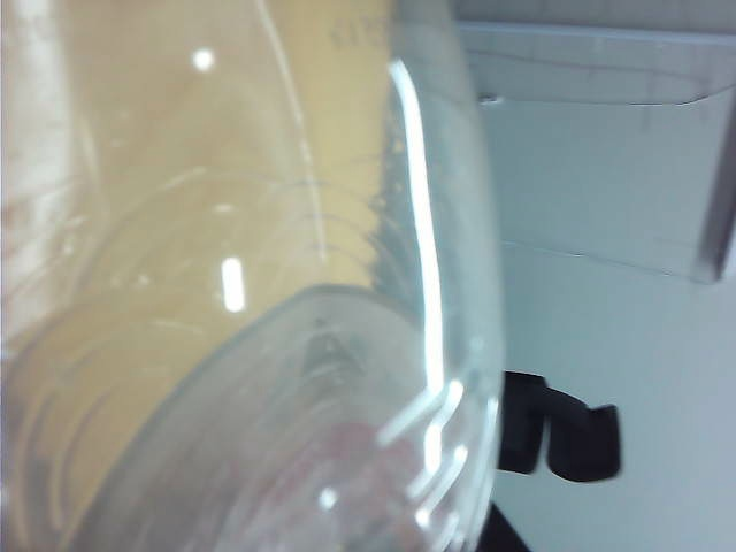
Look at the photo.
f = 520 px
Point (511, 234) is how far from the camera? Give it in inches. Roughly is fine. Roughly 64 inches.
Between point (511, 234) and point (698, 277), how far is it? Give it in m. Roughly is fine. About 0.53 meters, straight-line.
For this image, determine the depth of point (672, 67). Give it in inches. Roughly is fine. 55 inches, roughly.
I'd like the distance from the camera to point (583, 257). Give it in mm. About 1573 millimeters from the camera.
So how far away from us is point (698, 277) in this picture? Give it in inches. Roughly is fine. It's about 58 inches away.
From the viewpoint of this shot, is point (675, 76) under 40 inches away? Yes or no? No
